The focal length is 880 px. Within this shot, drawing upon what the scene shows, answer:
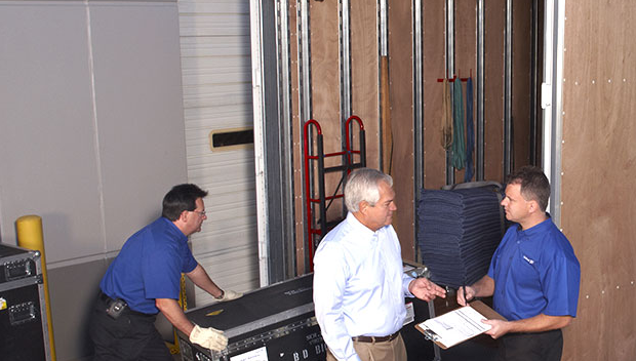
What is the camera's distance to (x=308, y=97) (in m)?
7.16

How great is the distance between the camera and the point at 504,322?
452 cm

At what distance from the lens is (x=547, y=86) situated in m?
4.64

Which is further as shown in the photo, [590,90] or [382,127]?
[382,127]

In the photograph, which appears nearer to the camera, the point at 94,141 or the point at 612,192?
the point at 612,192

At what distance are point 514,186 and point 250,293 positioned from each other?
2.07 metres

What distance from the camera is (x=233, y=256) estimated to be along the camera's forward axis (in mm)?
8302

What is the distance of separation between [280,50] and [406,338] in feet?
8.03

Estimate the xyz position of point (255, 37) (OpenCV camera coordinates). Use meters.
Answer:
(-0.46, -1.07, 6.58)

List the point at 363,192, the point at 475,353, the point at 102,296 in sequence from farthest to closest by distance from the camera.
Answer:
the point at 475,353
the point at 102,296
the point at 363,192

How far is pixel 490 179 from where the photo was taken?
9.18 m

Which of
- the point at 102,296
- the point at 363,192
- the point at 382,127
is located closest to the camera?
the point at 363,192

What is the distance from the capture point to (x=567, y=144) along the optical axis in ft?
15.4

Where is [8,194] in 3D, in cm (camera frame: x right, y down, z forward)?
(-232, 10, 678)

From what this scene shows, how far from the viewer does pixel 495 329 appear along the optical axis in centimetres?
447

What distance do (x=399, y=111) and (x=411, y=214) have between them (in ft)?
3.29

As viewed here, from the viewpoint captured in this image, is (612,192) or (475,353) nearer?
(612,192)

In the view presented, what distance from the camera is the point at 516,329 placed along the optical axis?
4550 mm

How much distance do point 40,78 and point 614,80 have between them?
4286mm

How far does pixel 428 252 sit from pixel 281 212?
4.32 ft

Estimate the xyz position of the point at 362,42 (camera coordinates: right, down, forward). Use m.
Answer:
(0.39, -1.21, 7.66)

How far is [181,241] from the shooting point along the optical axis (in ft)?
16.9

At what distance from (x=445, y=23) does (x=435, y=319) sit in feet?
14.6
